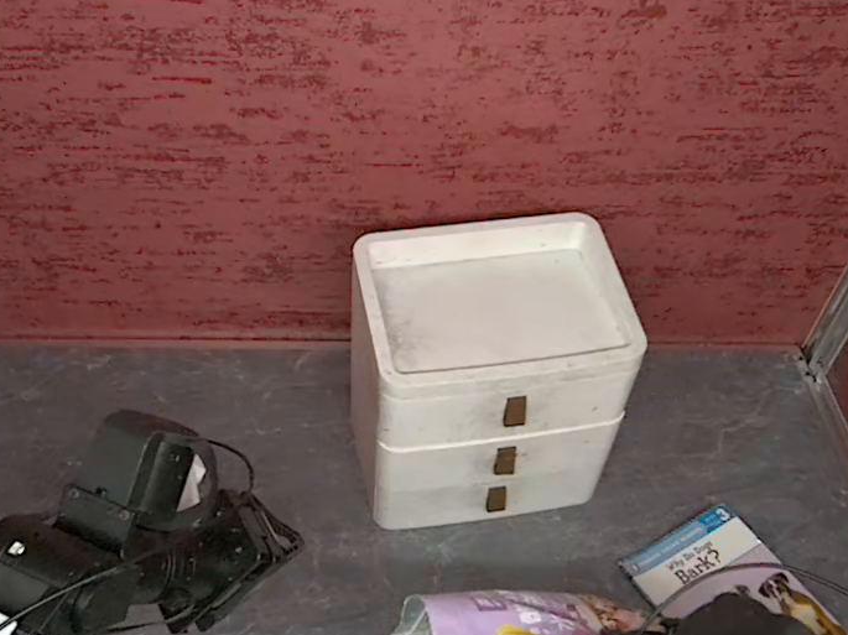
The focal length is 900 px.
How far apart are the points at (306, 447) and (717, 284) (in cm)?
58.5
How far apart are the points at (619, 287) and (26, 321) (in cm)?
78.9
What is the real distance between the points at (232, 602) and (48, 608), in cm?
20.3
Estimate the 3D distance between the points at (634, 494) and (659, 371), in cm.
22.5
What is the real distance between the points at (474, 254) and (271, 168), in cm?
26.6
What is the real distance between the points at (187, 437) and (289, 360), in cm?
65.8
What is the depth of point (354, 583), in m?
1.006
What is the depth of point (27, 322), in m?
1.238
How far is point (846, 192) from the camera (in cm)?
108.1
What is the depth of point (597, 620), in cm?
72.2
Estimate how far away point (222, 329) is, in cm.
125.8
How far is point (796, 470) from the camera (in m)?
1.114
